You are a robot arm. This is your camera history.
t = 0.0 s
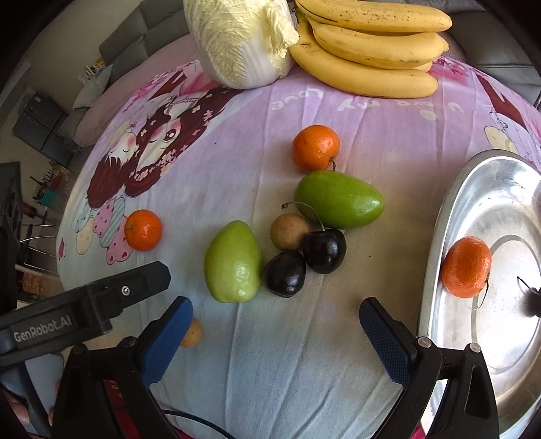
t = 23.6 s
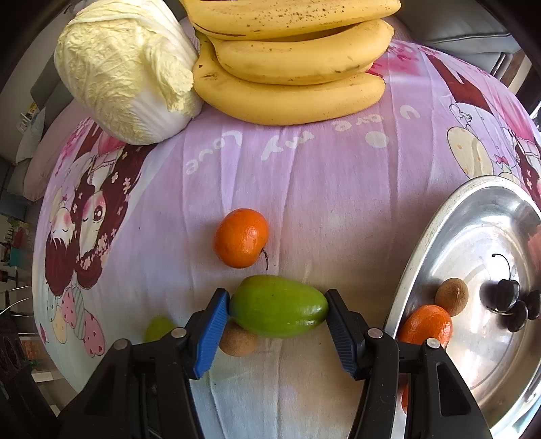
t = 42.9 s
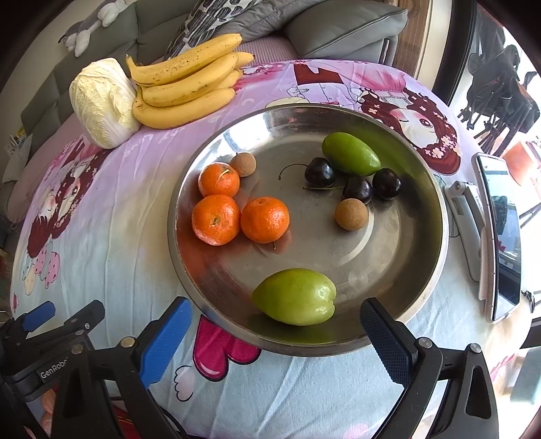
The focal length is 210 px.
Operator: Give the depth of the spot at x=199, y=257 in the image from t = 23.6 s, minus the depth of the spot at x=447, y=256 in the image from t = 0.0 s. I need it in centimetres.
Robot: 5.3 centimetres
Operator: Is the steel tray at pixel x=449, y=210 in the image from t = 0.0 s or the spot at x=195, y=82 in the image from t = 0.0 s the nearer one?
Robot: the steel tray at pixel x=449, y=210 in the image from t = 0.0 s
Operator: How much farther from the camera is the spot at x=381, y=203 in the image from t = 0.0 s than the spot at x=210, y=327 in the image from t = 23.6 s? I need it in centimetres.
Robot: 2.7 centimetres
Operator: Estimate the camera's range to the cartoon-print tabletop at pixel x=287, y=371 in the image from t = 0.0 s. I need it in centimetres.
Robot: approximately 11.2 centimetres
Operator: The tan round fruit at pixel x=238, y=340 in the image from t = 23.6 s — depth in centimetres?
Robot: approximately 11.2 centimetres
